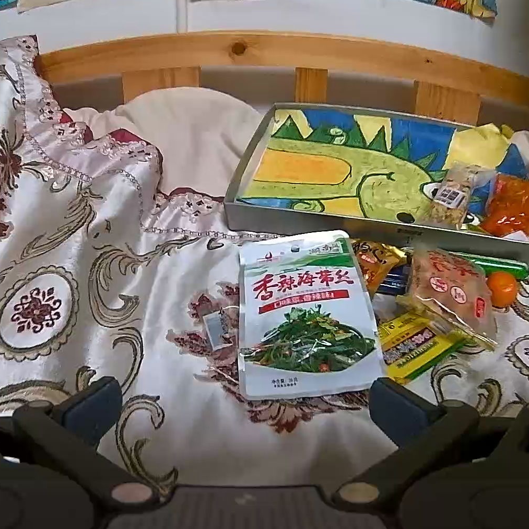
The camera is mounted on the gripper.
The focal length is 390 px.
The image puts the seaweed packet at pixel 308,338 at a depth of 25.7 cm.
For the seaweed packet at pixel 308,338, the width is 9.5 cm.
